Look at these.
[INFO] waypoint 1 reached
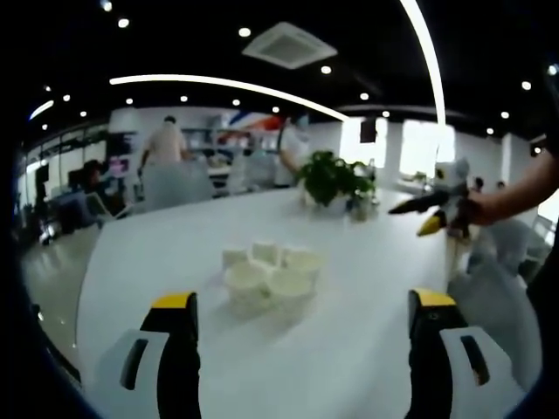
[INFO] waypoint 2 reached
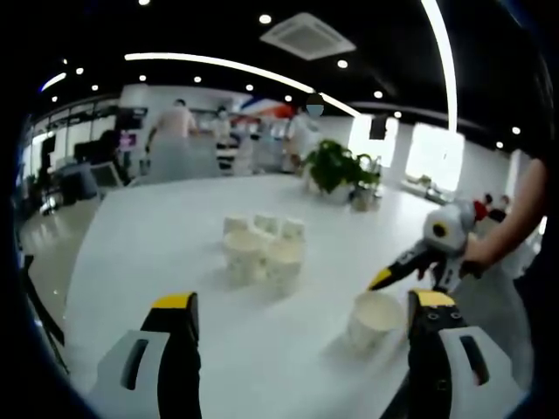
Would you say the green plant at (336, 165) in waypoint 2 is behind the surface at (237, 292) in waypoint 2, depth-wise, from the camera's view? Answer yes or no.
Yes.
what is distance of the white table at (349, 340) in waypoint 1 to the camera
Approx. 0.8 ft.
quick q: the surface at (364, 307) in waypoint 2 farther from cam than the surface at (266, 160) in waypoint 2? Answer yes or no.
No.
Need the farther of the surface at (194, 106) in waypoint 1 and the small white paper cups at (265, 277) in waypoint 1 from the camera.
The surface at (194, 106) in waypoint 1.
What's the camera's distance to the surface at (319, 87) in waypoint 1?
Approx. 12.4 ft.
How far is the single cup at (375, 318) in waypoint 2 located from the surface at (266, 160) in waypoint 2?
Approx. 8.9 ft.
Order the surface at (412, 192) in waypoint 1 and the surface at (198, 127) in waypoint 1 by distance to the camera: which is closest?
The surface at (412, 192) in waypoint 1.
